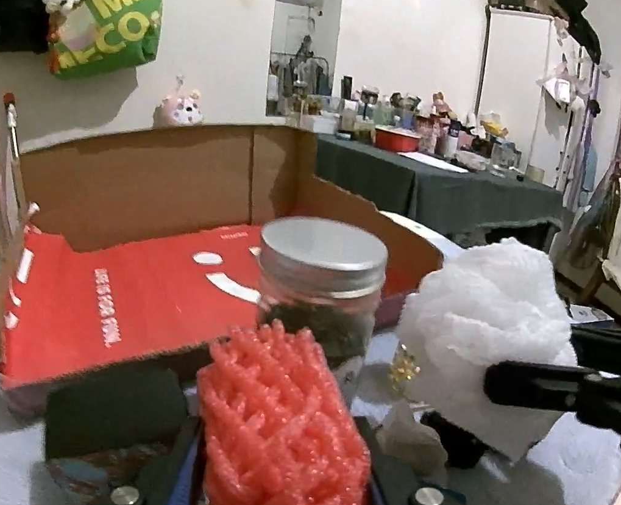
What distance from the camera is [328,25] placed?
134.3 centimetres

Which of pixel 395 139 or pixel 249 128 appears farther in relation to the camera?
pixel 395 139

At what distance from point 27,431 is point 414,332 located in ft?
0.79

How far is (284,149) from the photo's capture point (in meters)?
0.49

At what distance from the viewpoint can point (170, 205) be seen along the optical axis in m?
0.44

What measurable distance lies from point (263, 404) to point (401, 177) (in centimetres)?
96.5

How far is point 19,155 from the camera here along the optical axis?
0.31 m

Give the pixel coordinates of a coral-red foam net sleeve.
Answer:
(281, 446)

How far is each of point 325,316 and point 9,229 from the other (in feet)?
4.22

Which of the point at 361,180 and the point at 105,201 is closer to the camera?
the point at 105,201

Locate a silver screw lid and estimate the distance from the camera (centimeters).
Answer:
[324, 269], 14.3 centimeters

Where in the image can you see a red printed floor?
[129,305]

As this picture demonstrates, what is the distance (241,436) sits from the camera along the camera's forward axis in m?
0.08

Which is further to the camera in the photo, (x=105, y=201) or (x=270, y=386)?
(x=105, y=201)

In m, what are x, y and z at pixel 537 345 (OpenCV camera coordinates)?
(0.097, 0.034, 0.134)

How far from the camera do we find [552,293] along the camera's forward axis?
5.99 inches

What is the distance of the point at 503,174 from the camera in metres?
1.37

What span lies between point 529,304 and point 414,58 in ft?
5.99

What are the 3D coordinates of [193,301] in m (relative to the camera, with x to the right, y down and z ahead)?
(-0.105, 0.042, 0.322)

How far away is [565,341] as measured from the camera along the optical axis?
0.14 meters
